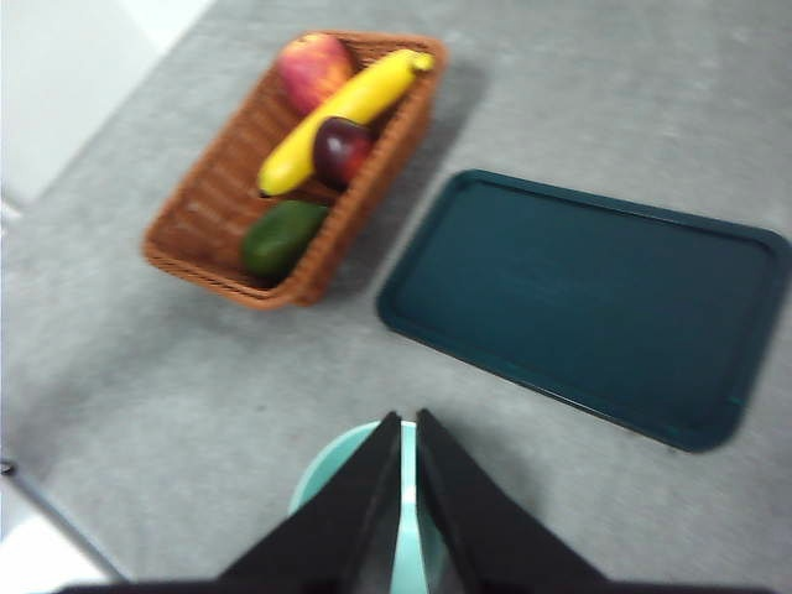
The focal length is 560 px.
Operator: I'm aiming for the dark tray at (x=594, y=301): left or right from here?
Robot: Right
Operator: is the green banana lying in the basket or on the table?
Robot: in the basket, but it's yellow
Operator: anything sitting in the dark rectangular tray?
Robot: No, the tray is empty.
Operator: How far is it, along the gripper's heading, from the fingertips to the avocado at (x=281, y=238)?
Robot: 34 cm
Operator: Would the banana at (x=337, y=109) remain out ahead of the end effector after it moves 20 cm forward? True or false?
Robot: True
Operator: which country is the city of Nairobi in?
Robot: Kenya
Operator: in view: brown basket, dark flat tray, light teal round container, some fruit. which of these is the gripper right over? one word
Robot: container
